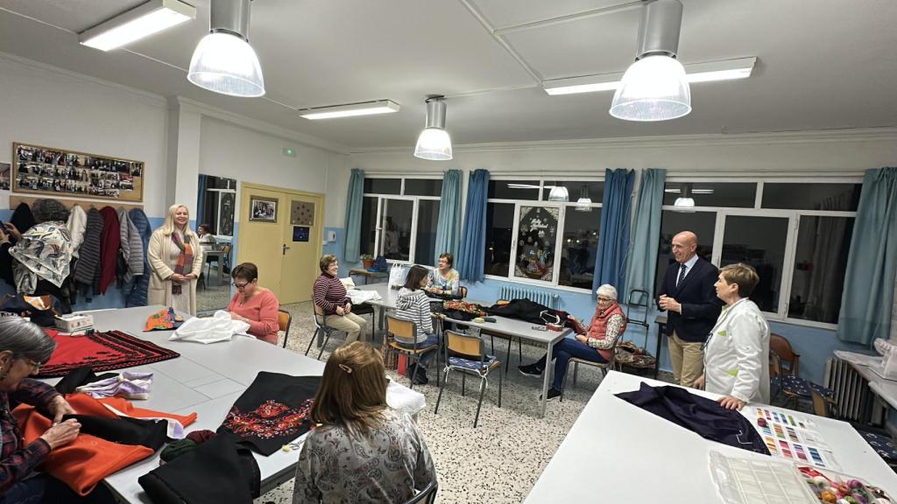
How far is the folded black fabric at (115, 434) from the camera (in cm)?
145.1
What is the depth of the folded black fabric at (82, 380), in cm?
177.4
